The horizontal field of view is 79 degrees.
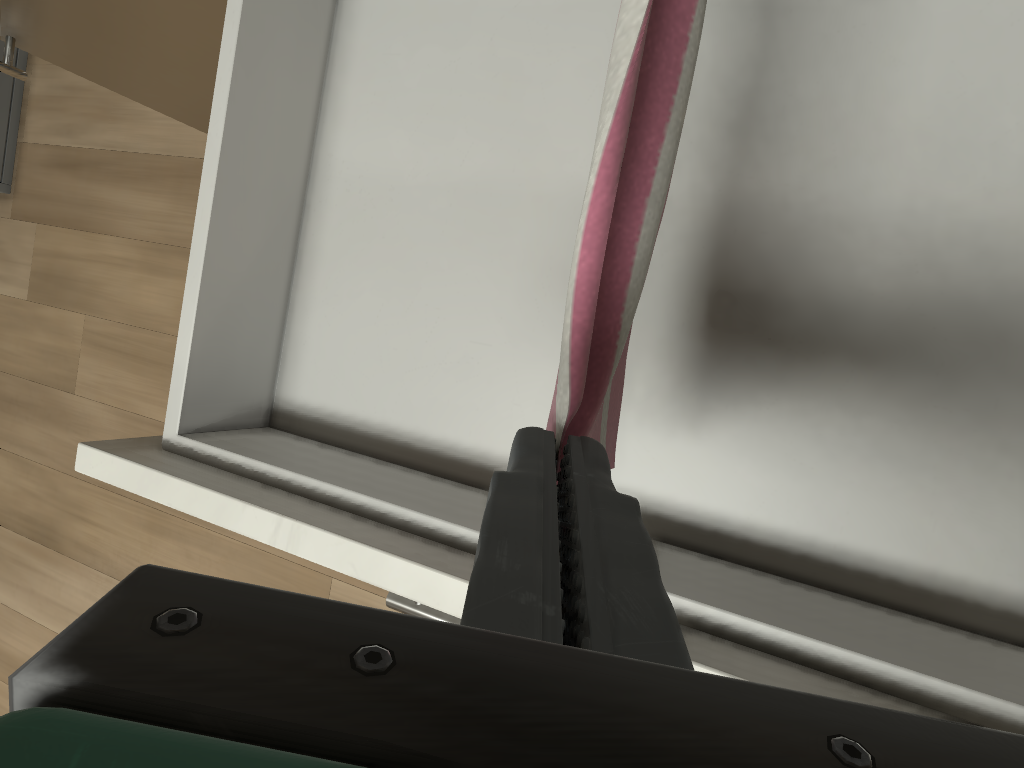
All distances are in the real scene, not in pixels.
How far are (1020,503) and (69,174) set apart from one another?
5.981 ft

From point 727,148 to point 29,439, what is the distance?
69.83 inches

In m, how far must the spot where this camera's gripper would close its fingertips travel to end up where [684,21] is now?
0.146

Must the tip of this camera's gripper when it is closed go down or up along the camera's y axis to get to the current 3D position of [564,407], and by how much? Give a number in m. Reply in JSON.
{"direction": "up", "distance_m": 0.019}

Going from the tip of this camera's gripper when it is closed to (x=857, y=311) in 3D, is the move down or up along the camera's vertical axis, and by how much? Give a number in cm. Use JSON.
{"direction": "up", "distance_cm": 6.2}

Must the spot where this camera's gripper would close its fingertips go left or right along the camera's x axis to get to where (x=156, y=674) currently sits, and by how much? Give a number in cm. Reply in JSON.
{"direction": "left", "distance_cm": 4.5}

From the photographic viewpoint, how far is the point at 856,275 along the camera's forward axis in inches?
12.17

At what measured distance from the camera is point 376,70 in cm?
41.5

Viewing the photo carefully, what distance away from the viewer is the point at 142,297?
1370mm

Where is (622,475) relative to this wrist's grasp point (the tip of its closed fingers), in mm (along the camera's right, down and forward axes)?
(51, 27, 169)

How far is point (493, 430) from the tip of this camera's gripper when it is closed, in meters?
0.200

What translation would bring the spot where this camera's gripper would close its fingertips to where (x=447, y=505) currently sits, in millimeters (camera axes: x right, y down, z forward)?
(-47, 41, 153)

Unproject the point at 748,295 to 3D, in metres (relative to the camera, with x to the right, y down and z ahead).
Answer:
(0.125, -0.047, 0.328)

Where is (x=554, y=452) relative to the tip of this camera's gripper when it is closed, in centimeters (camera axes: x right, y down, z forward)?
(-0.1, -0.7, -2.0)

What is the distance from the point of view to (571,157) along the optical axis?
1.195ft

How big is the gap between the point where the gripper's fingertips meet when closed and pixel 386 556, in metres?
0.136

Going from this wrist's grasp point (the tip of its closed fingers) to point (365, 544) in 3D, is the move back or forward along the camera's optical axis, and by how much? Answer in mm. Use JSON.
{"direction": "forward", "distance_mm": 108}

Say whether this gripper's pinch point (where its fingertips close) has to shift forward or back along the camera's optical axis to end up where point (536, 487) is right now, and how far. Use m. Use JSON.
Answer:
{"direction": "back", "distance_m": 0.046}

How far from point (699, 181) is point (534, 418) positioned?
16.2 centimetres

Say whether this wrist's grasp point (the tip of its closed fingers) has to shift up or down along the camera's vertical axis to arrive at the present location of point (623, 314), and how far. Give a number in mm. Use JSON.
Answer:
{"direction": "up", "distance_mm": 48}
